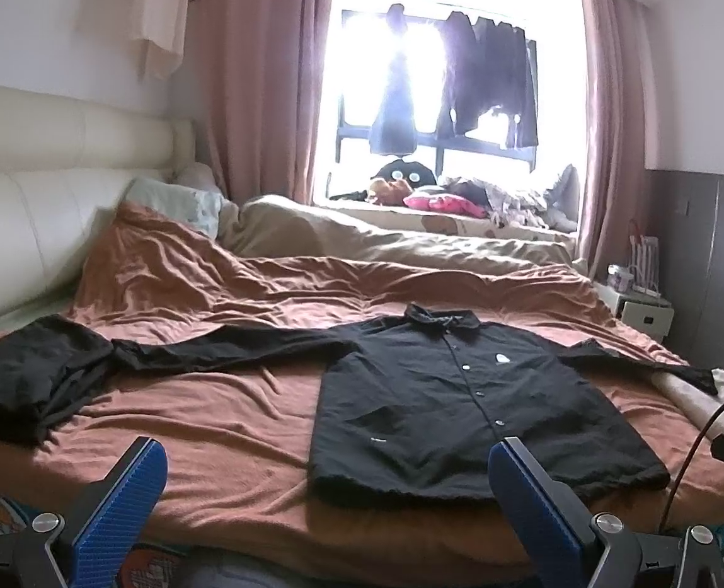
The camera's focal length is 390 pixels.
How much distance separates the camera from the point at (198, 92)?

173.7 cm

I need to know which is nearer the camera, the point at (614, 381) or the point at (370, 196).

the point at (614, 381)

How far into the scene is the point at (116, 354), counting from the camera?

53.4 cm

